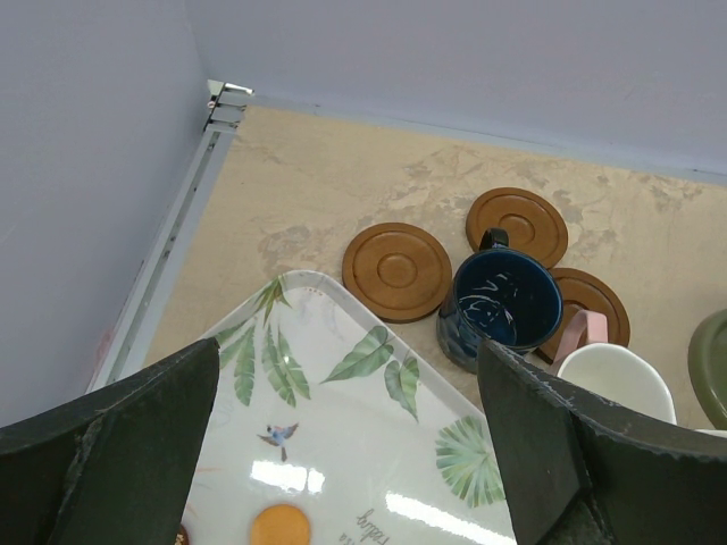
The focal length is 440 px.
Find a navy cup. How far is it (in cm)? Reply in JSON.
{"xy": [503, 298], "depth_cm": 40.4}
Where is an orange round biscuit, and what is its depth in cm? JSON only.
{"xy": [281, 525], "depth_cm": 32.8}
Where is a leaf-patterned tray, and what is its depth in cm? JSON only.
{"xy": [334, 422], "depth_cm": 37.2}
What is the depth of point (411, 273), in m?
0.444
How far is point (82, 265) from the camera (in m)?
0.381
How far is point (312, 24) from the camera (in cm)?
48.7
